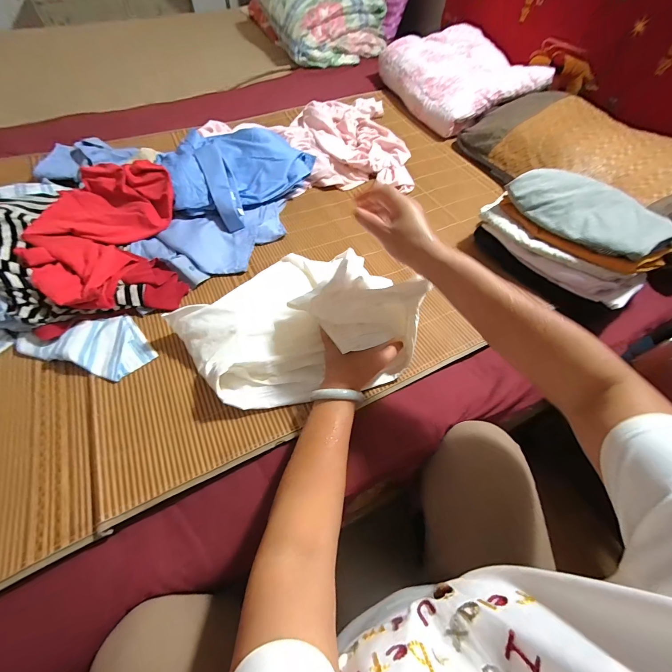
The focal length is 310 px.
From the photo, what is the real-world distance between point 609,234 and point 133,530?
2.707 feet

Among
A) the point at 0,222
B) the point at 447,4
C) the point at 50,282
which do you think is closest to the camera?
the point at 50,282

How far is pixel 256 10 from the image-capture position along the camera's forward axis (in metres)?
1.45

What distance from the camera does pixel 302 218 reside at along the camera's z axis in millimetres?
750

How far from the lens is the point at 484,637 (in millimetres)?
232

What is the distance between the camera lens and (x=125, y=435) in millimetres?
436

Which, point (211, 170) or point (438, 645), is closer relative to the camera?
point (438, 645)

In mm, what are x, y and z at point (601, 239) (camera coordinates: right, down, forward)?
(449, -163, 531)

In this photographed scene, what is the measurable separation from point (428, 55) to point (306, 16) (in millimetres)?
459

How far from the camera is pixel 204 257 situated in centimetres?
63.3

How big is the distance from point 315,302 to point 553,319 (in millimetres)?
297

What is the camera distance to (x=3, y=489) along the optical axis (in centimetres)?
38.8

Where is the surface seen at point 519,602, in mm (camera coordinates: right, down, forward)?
(150, 217, 256)

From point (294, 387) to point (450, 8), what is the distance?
153.9cm

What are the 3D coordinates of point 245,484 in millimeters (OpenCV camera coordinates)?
(-119, 196, 415)

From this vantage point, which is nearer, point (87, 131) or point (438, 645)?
point (438, 645)

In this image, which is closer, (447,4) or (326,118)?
(326,118)

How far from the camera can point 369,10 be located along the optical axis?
1206mm

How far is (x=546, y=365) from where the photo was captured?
33.5cm

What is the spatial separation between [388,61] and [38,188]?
3.605ft

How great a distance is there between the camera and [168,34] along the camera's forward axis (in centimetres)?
126.0

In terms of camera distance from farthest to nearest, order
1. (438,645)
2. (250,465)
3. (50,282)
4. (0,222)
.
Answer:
(0,222) > (50,282) > (250,465) > (438,645)

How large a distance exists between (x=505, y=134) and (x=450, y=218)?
33.5cm
